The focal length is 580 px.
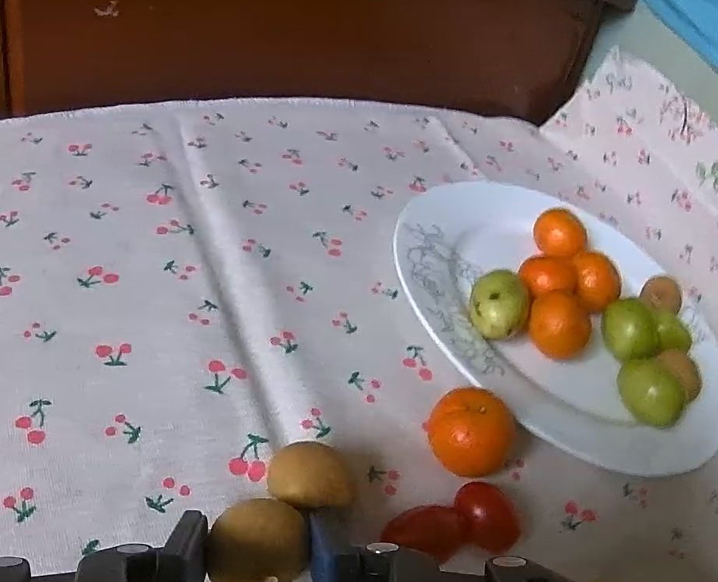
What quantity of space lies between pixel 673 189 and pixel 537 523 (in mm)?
309

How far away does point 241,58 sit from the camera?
356 mm

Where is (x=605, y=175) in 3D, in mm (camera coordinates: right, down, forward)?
(202, -99, 441)

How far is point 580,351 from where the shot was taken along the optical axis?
0.254m

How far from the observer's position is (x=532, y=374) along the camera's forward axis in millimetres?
248

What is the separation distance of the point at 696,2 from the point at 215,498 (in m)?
0.468

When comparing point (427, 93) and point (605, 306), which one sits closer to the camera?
point (605, 306)

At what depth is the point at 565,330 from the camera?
247 millimetres

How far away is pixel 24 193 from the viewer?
26.0cm

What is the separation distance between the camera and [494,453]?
195 mm

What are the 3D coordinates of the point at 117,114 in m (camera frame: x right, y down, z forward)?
(-0.143, -0.114, 0.328)

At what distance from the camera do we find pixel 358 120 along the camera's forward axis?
1.289ft

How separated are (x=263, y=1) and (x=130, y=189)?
0.154 metres

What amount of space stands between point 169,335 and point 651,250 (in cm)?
34.2

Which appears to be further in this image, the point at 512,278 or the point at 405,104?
the point at 405,104

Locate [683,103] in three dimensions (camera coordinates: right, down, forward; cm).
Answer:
(25.1, -15.1, 38.2)

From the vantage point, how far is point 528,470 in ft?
0.700

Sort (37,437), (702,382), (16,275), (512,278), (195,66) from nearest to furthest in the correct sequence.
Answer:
(37,437)
(16,275)
(512,278)
(702,382)
(195,66)

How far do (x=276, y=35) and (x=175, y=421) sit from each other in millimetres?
270

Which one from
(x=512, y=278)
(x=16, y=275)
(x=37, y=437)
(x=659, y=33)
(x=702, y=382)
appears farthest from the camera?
(x=659, y=33)

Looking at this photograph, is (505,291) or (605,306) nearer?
(505,291)

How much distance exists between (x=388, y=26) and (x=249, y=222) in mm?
197

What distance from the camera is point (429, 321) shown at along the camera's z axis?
9.35 inches
